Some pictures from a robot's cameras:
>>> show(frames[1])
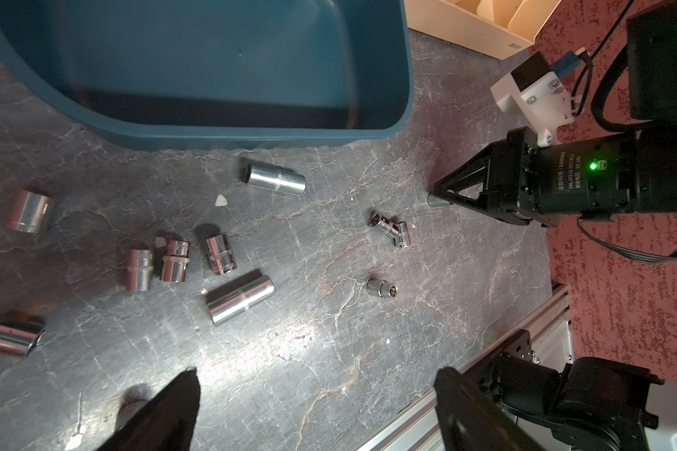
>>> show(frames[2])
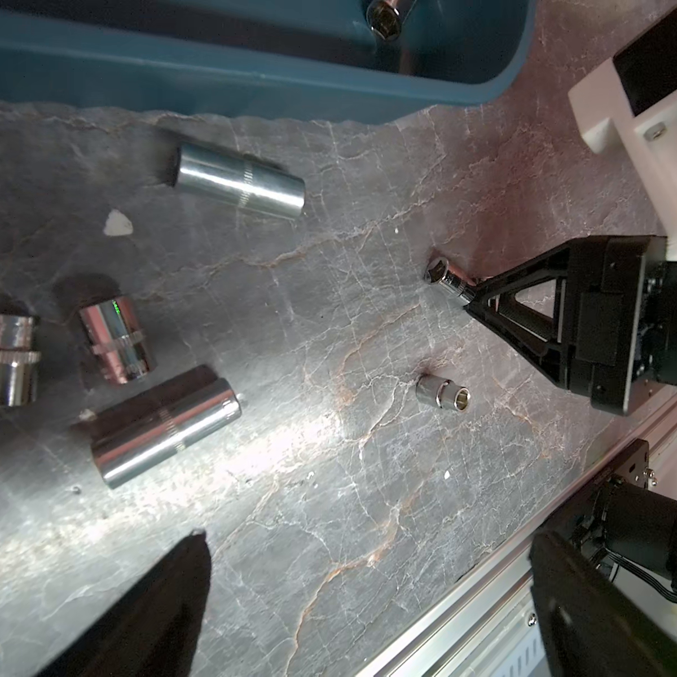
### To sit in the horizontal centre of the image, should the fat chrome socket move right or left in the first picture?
right

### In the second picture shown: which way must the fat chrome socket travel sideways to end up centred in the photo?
right

